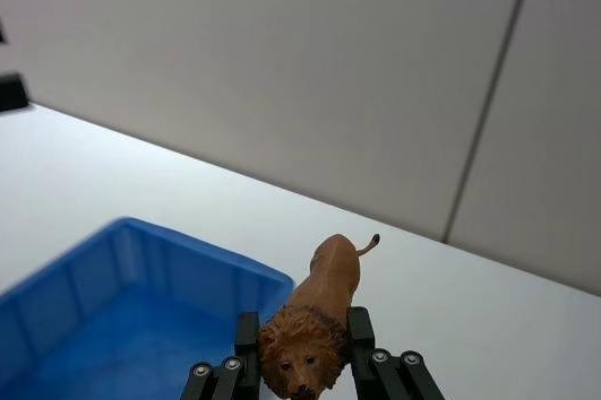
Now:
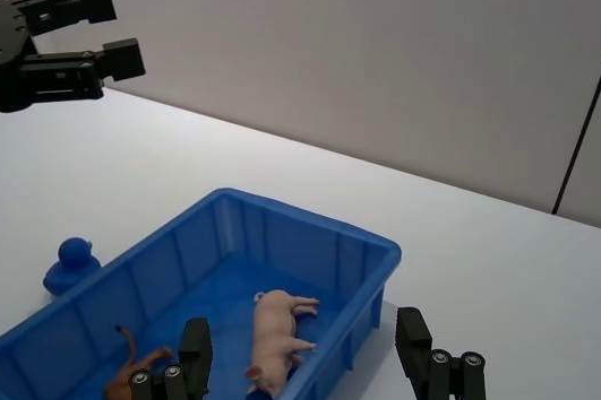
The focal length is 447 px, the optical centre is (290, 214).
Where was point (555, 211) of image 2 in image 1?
[446, 240]
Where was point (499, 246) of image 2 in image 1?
[392, 274]
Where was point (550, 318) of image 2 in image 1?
[431, 343]
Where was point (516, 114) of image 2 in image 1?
[410, 151]
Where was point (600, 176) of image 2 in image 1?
[479, 210]
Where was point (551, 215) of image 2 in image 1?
[444, 244]
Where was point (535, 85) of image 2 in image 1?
[425, 126]
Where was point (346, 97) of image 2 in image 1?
[257, 124]
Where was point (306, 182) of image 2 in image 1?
[215, 207]
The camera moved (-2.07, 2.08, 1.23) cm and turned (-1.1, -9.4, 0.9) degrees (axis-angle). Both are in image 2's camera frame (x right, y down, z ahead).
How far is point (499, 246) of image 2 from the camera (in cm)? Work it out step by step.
Same point in image 1: (392, 274)
Lens distortion: small
With the camera's turn undone = (392, 274) rotated by (1.1, 9.4, -0.9) degrees = (473, 266)
Disparity in x = 473 - 499 = -26 px
Pixels from centre = 473 - 290 = 183 px
Depth = (focal length * move right - pixels from centre * move ahead) / disparity = (447 * (-2.07) - 183 * 1.23) / (-26) = (-925.29 - 225.09) / (-26) = -1150.38 / (-26) = 44.2 cm
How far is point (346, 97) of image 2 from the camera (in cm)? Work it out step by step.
Same point in image 1: (257, 124)
Lens distortion: small
With the camera's turn undone = (257, 124) rotated by (1.1, 9.4, -0.9) degrees = (329, 115)
Disparity in y = 115 - 97 = 18 px
Pixels from centre = 115 - 214 = -99 px
Depth = (focal length * move down - pixels from centre * move ahead) / disparity = (447 * 2.08 - (-99) * 1.23) / 18 = (929.76 - (-121.77)) / 18 = 1051.53 / 18 = 58.4 cm
